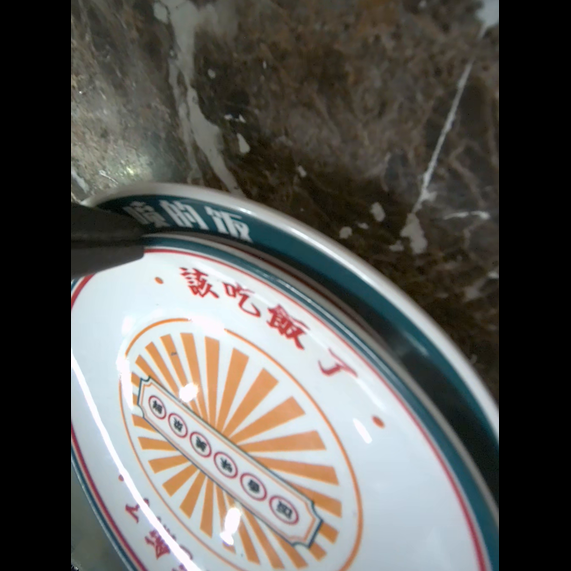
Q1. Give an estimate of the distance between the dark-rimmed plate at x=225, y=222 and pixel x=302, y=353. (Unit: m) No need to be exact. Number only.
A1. 0.04

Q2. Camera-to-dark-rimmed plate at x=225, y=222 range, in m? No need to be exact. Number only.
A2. 0.07

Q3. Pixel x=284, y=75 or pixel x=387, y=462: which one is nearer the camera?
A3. pixel x=284, y=75

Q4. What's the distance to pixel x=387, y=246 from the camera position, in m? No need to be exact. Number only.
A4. 0.08

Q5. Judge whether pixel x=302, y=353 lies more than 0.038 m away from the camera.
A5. yep

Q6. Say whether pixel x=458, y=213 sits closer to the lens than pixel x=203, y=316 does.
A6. yep

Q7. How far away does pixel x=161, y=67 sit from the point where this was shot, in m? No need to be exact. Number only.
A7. 0.08

